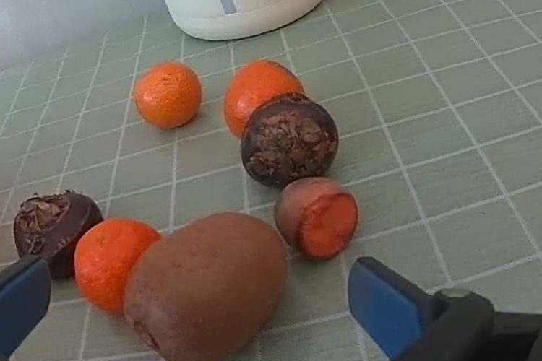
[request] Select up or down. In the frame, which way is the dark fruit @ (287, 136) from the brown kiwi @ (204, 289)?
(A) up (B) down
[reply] (A)
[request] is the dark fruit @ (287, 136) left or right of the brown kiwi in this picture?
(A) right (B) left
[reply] (A)
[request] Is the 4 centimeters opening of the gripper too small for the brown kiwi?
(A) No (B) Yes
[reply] (B)
